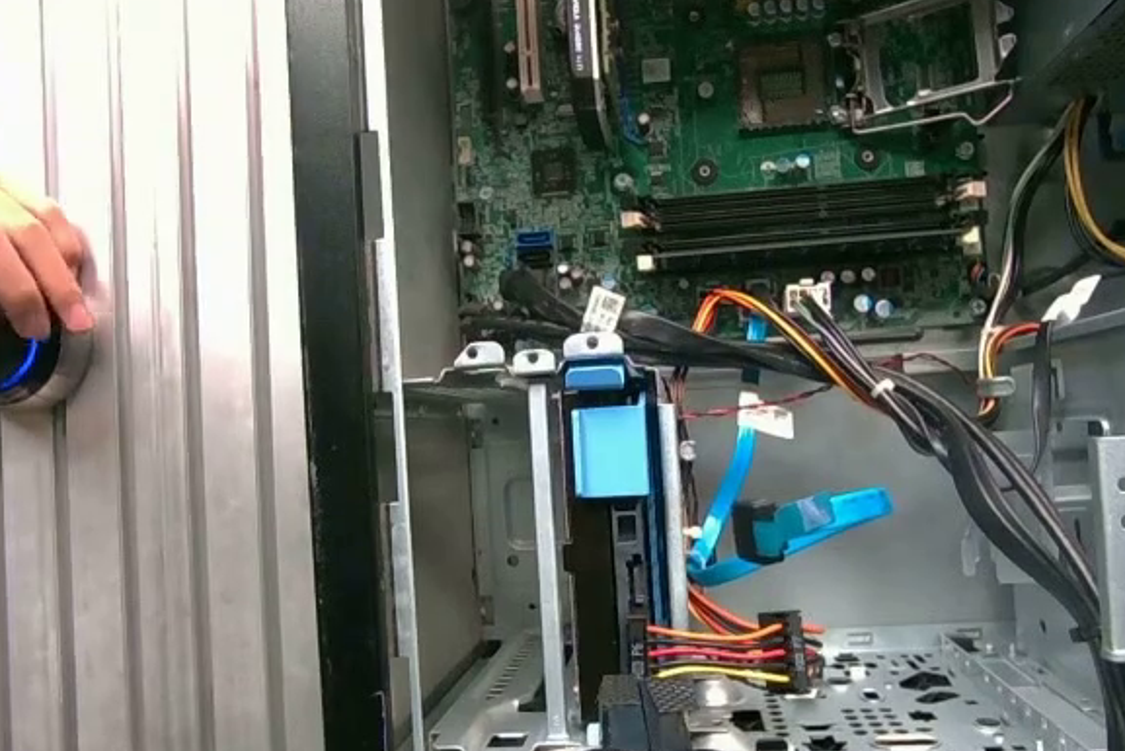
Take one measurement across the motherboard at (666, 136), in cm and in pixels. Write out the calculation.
True size ≈ 24.7 cm
Edges: (455, 136), (979, 136)
Size in pixels = 979 - 455 = 524 px
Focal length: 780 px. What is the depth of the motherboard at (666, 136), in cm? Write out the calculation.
Depth = focal length × true size / size in pixels = 780 × 24.7 / 524 = 36.8 cm
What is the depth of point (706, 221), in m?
0.361
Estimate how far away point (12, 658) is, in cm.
42.2
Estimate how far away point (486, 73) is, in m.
0.379
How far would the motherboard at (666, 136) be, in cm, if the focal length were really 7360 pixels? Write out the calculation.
Depth = focal length × true size / size in pixels = 7360 × 24.7 / 524 = 346.9 cm
